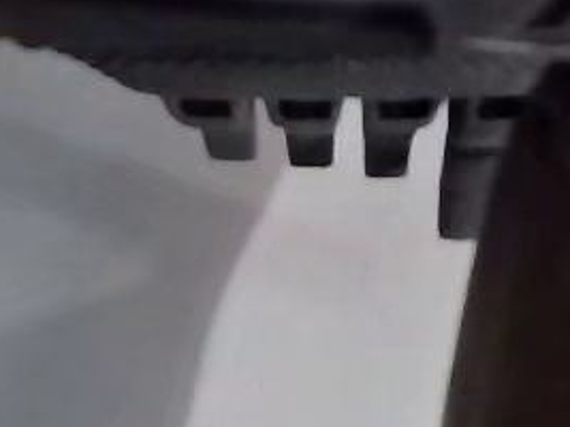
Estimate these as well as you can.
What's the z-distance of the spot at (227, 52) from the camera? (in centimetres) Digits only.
6.1

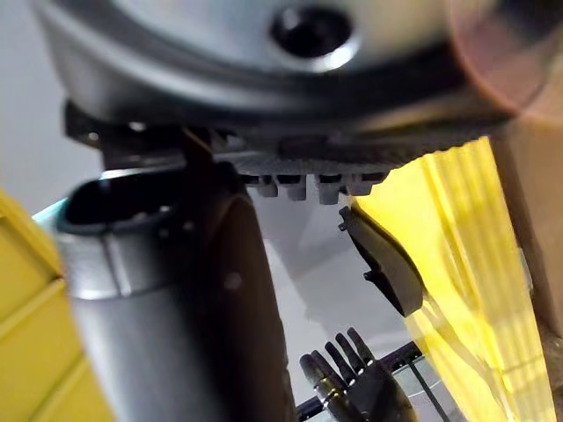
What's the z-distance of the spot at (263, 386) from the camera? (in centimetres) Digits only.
6.9

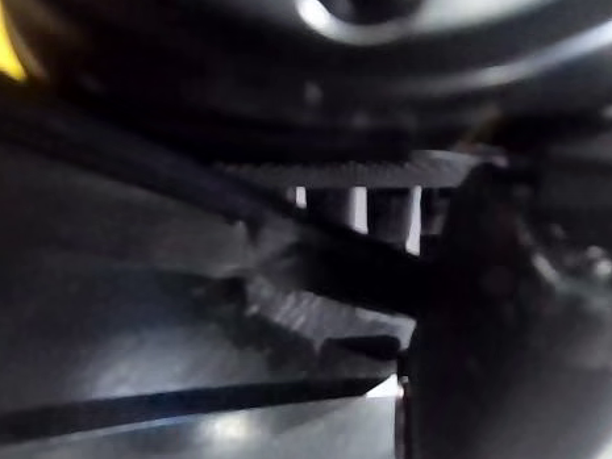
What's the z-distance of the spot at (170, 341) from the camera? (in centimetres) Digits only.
6.5

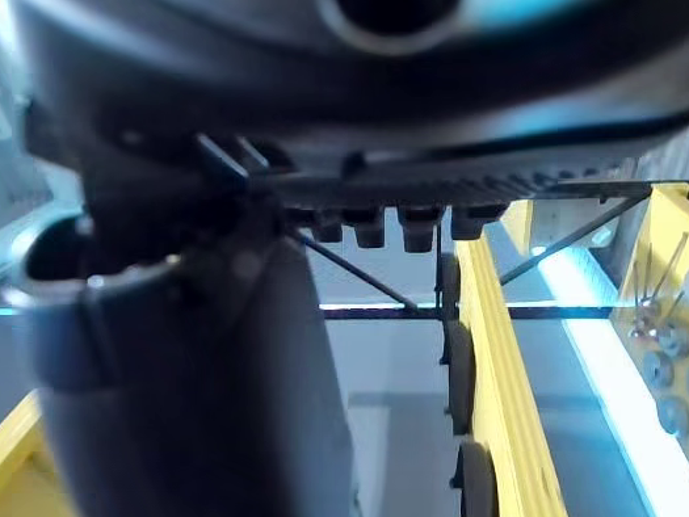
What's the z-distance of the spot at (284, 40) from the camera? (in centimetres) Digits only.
4.8

